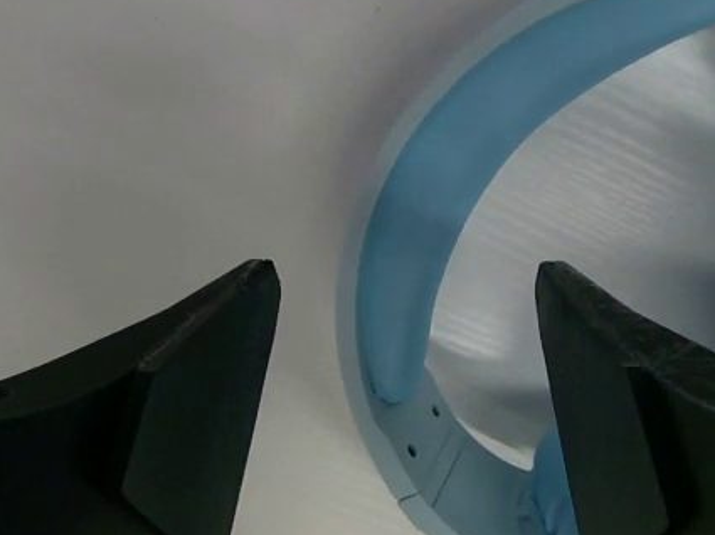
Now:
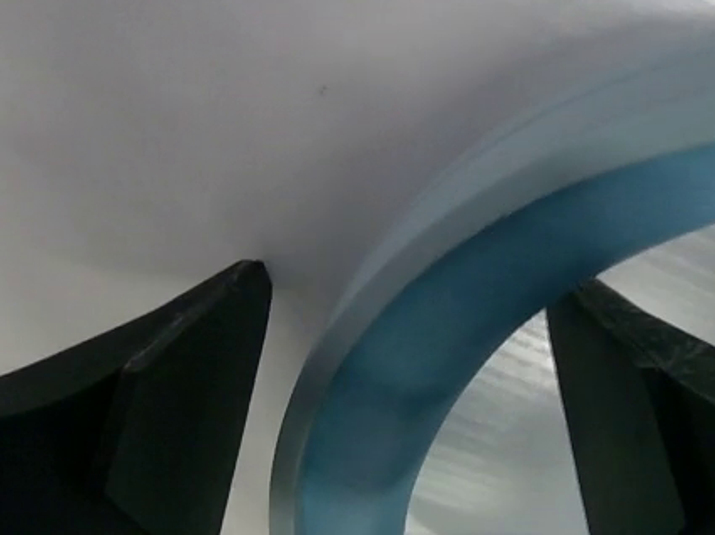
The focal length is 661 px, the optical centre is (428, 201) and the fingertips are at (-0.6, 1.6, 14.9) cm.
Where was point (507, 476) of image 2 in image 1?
[497, 325]
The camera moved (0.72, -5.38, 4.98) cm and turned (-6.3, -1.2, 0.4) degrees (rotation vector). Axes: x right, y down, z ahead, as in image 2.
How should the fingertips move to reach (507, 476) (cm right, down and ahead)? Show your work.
In image 1: (497, 325)
Lens distortion: small
With the camera's turn undone = (497, 325) rotated by (6.3, 1.2, -0.4) degrees = (511, 251)
Parallax in y = 251 - 476 = -225 px
Pixels from centre = 251 - 201 = 50 px
Depth = (focal length * move down - pixels from centre * move ahead) / parallax = (661 * (-5.38) - 50 * 4.98) / (-225) = (-3556.18 - 249) / (-225) = -3805.18 / (-225) = 16.9 cm
Right of the camera = (x - centre x) * depth / focal length = (507 - 428) * 16.9 / 661 = 2.0 cm
Down from the camera = (y - centre y) * depth / focal length = (476 - 201) * 16.9 / 661 = 7.0 cm
From the fingertips = (right, down, depth) - fingertips = (2.0, 7.0, 16.9) - (-0.6, 1.6, 14.9) = (2.6, 5.4, 2.0) cm
Between the fingers? no
